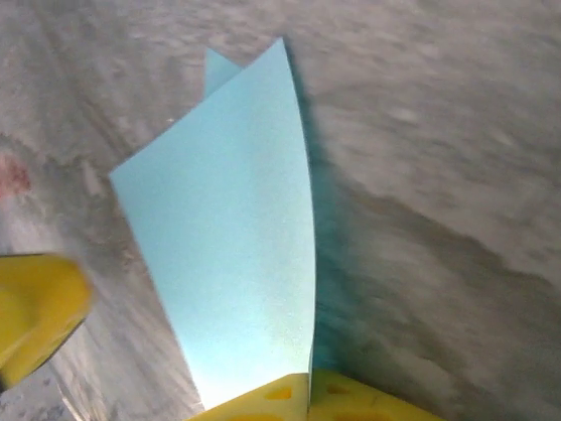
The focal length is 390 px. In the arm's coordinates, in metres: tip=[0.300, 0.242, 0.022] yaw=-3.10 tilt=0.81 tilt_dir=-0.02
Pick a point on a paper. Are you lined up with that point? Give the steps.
Paper: at (215, 196)
Going straight down, the gripper lands at: (326, 378)
Offset right in the picture ≈ -0.037 m
Offset up in the picture ≈ 0.040 m
Picture right, in the arm's axes = (cos(yaw), sin(yaw)) = (cos(-3.10), sin(-3.10)) = (-0.999, -0.042)
Picture up, in the arm's axes = (-sin(yaw), cos(yaw)) = (0.042, -0.999)
Move = offset right × picture right + offset up × picture up = -0.037 × (-0.999, -0.042) + 0.040 × (0.042, -0.999) = (0.039, -0.038) m
Target = tip + move = (0.300, 0.242) + (0.039, -0.038) = (0.339, 0.204) m
Length of the move = √(0.039² + (-0.038)²) = 0.054 m
Lined up (within 0.02 m)? 0.054 ≥ 0.02, so no
